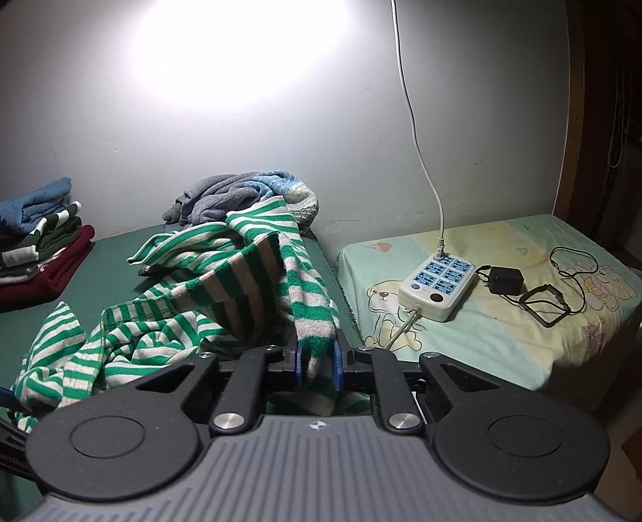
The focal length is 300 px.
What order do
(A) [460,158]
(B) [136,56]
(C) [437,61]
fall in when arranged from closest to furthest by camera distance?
(B) [136,56] → (C) [437,61] → (A) [460,158]

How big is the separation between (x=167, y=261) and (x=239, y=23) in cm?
45.0

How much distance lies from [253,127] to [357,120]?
0.212 m

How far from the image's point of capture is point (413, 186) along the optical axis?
0.666m

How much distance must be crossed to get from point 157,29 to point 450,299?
72.5 cm

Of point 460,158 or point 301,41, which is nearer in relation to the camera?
point 301,41

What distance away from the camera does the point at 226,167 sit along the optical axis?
0.551m

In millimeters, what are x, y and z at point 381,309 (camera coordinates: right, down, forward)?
(107, 84, 487)

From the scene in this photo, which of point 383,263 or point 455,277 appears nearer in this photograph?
point 455,277

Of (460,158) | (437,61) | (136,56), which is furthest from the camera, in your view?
(460,158)

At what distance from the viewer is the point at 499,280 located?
0.484 m

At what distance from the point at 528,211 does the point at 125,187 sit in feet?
3.701

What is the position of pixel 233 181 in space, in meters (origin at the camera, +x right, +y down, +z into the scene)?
(-0.154, -0.142, 0.519)

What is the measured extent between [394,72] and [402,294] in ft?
1.490

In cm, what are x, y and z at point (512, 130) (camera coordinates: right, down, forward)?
(54.4, -36.0, 64.8)

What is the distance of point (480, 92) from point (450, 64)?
116mm

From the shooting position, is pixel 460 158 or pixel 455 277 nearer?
pixel 455 277

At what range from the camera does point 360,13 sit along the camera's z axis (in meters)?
0.445

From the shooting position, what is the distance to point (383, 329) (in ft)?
1.485

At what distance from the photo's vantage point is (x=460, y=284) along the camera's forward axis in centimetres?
47.9

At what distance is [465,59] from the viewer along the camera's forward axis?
1.734 ft

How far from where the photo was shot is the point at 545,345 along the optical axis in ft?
1.204

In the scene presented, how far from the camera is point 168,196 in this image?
1.791ft
